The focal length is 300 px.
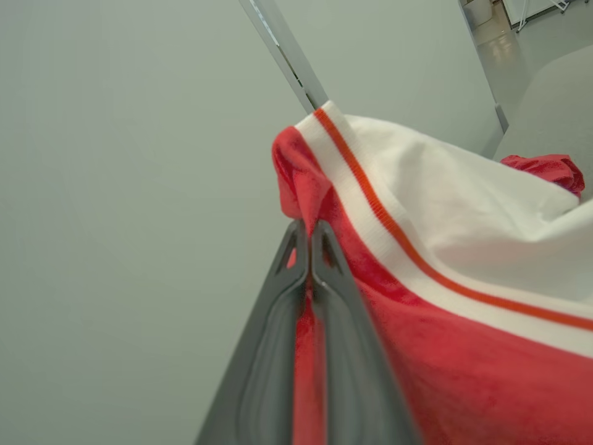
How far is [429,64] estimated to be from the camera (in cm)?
95.2

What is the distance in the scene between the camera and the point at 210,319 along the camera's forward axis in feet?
1.666

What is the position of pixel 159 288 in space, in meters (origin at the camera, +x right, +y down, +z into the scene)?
(-0.207, 0.100, 0.463)

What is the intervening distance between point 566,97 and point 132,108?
95.9 centimetres

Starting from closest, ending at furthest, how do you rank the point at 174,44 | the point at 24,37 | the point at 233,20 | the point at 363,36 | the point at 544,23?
the point at 24,37, the point at 174,44, the point at 233,20, the point at 363,36, the point at 544,23

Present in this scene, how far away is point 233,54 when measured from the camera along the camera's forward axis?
1.838ft

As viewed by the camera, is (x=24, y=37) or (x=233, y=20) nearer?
(x=24, y=37)

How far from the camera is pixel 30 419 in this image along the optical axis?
0.358 m

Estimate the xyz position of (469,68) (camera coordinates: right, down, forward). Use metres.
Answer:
(0.662, -0.590, 1.113)

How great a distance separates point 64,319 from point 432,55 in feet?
3.813

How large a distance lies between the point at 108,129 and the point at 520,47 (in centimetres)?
299.9

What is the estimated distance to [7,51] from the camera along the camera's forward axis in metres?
0.356

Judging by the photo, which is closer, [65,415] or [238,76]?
[65,415]

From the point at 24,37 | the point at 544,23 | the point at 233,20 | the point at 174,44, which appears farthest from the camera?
the point at 544,23

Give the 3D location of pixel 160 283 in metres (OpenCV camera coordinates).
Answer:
(-0.207, 0.093, 0.463)

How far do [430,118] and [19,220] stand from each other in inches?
39.85

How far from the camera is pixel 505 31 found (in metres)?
2.678

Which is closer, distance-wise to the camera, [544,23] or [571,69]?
[571,69]

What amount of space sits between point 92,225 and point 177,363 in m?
0.242

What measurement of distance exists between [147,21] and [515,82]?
2.313 metres

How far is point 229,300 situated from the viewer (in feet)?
1.740

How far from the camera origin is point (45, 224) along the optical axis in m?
0.380

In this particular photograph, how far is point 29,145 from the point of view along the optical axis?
37.1cm
